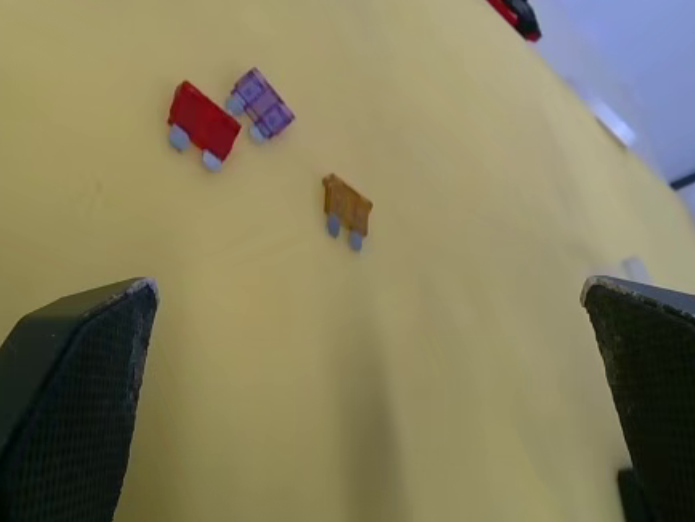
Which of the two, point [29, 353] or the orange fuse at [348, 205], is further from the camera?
I think the orange fuse at [348, 205].
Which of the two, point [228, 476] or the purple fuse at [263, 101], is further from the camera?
I think the purple fuse at [263, 101].
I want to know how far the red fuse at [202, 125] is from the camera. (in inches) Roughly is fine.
6 in.
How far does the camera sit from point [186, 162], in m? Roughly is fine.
Its depth is about 0.16 m.
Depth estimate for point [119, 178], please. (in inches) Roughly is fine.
Roughly 5 in.
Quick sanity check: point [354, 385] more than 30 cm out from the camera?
nope
